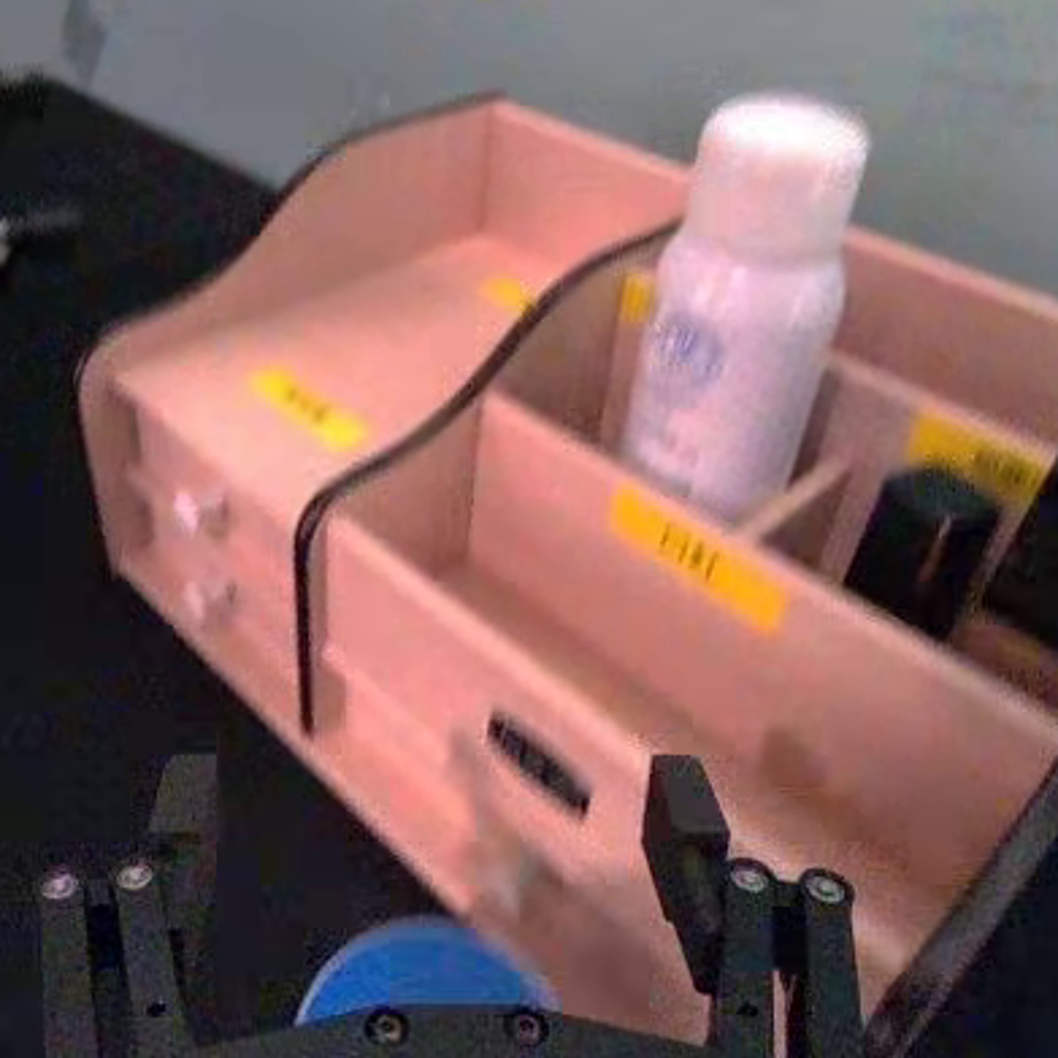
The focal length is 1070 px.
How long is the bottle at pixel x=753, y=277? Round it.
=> 4 in.
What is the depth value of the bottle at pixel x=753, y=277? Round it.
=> 9 in.
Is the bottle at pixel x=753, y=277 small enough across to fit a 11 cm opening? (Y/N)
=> Y.
